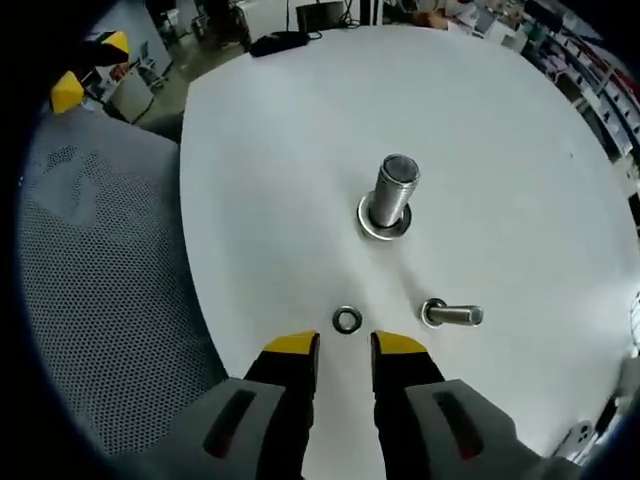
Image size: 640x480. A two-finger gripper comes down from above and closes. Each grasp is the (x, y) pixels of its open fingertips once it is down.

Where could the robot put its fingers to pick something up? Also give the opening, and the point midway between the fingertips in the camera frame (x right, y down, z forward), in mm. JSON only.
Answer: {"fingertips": [[446, 341], [453, 287]], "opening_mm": 32, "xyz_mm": [68, 43, 105]}

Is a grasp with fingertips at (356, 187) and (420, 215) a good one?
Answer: Yes

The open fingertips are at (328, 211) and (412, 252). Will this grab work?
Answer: No

